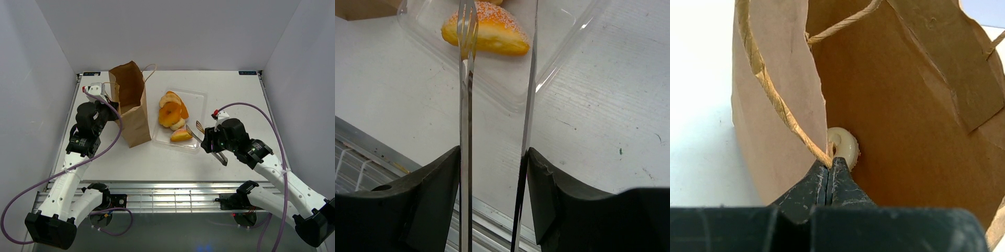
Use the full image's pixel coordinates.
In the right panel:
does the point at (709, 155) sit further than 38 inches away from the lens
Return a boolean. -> False
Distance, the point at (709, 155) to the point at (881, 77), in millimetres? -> Roughly 280 millimetres in a straight line.
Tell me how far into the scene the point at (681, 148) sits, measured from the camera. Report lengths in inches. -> That's 15.8 inches.
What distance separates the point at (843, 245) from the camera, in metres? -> Depth: 0.032 metres.
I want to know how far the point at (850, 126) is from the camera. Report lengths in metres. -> Looks like 0.360 metres.
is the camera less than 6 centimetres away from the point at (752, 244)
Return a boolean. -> True
